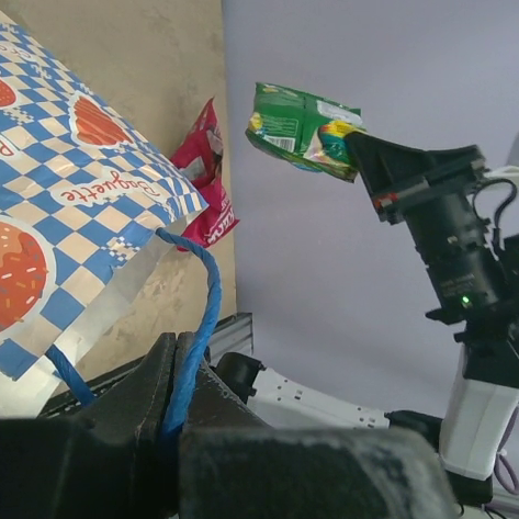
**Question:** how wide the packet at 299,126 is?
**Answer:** 99 mm

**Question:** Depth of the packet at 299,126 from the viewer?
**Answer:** 447 mm

